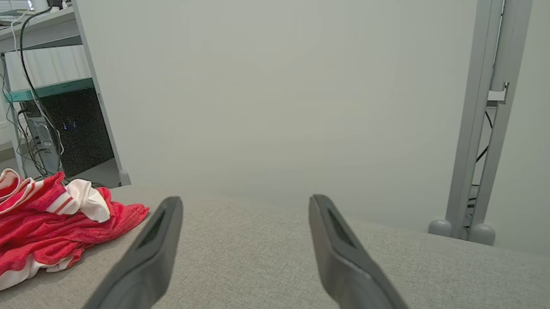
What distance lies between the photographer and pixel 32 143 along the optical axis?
1670mm

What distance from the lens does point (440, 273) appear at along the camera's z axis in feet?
1.02

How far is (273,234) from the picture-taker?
0.39 meters

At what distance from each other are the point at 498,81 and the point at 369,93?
19.7 centimetres

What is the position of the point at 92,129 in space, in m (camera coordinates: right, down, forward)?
(-1.164, -0.162, 1.902)

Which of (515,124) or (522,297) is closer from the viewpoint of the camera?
(522,297)

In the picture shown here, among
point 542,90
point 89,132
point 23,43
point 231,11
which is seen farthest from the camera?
point 89,132

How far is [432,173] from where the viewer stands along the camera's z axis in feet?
2.04

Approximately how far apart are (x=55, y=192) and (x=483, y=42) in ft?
2.11

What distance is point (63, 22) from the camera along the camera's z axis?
981 mm

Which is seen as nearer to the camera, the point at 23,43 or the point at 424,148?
the point at 424,148

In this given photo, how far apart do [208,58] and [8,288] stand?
0.60m

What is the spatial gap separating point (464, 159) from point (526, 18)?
232mm

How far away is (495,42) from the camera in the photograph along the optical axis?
0.53 meters

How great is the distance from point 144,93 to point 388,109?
652 millimetres

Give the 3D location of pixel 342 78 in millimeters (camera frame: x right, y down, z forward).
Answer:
(128, -146, 637)

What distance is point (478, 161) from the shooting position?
58.8 centimetres

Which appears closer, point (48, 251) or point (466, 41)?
point (48, 251)

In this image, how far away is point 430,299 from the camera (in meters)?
0.28

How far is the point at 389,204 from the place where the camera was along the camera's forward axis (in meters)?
0.68

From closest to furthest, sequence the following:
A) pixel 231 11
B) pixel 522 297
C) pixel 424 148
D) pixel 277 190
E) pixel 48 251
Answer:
pixel 522 297 < pixel 48 251 < pixel 424 148 < pixel 231 11 < pixel 277 190

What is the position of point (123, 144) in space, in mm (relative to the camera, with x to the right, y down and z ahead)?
(-505, -33, 1005)

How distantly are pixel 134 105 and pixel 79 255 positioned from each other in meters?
0.67
